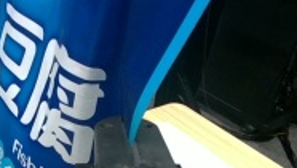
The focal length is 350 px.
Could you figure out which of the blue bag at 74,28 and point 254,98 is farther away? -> point 254,98
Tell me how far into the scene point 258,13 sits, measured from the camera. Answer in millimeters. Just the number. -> 1536
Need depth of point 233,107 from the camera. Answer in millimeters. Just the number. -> 1755
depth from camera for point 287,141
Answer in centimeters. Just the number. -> 175.6
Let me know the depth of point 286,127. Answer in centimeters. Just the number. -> 180.2
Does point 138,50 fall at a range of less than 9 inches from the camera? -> yes
